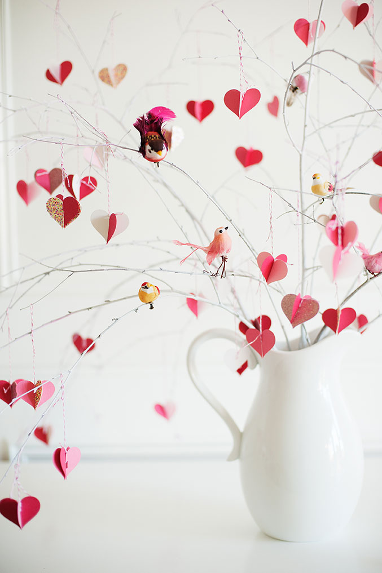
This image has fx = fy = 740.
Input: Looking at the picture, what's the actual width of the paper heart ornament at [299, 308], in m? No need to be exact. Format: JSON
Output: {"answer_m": 0.04}
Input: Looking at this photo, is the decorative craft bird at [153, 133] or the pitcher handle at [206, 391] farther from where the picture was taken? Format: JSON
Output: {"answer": "pitcher handle"}
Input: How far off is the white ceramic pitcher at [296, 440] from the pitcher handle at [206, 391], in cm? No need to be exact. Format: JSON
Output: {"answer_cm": 15}
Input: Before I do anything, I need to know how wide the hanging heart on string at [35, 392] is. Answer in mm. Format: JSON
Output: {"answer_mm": 45}
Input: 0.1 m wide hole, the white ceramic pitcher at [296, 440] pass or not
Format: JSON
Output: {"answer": false}
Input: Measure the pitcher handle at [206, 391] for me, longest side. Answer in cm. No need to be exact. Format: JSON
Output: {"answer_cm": 18}
